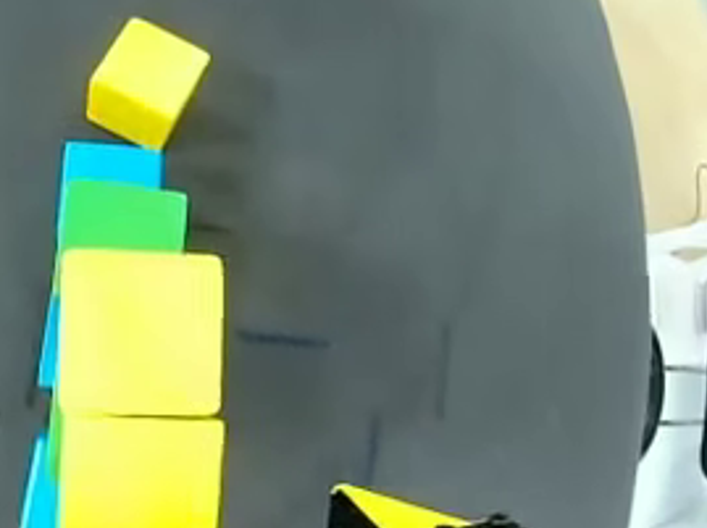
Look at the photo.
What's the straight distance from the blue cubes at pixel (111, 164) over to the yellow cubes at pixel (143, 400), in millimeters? Around 88 mm.
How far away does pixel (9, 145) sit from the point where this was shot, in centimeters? Around 16.2 cm.
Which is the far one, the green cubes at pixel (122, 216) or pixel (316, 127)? Pixel (316, 127).
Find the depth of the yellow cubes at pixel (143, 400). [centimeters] Close to 9.1 cm.
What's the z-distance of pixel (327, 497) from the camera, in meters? That's 0.200 m.
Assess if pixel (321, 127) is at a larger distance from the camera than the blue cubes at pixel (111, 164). yes
